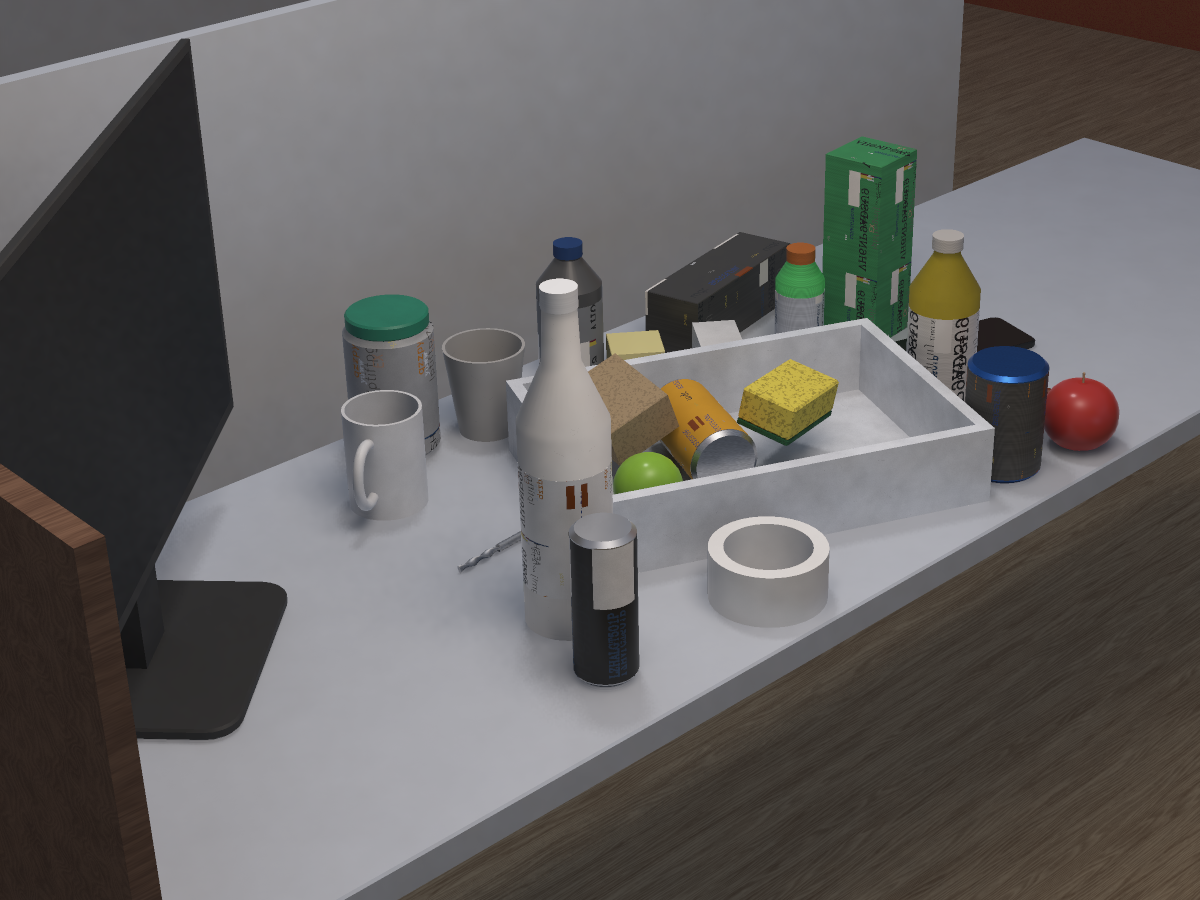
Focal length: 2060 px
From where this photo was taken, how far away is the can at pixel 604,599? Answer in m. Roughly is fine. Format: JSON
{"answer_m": 1.6}
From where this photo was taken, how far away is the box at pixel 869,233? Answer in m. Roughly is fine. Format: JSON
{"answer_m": 2.1}
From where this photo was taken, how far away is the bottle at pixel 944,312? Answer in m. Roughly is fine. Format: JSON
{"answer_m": 2.0}
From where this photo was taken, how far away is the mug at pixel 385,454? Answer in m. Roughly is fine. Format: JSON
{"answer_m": 1.8}
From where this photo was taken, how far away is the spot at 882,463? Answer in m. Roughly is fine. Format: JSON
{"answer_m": 1.8}
